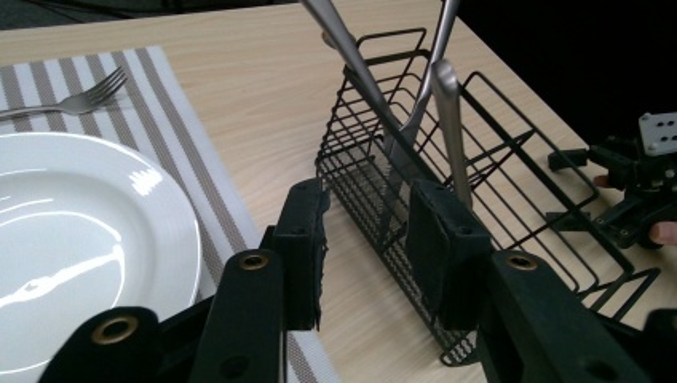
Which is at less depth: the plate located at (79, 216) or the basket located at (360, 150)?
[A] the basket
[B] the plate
B
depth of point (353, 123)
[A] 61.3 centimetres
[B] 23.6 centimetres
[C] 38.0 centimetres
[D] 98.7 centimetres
C
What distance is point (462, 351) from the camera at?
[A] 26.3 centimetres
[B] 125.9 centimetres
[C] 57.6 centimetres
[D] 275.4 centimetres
A
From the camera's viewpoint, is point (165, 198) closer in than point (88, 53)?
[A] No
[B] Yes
B
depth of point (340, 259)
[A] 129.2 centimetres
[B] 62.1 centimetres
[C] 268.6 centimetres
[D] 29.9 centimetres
D
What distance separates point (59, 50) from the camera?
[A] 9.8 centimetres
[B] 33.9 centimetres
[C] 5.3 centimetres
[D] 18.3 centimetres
B
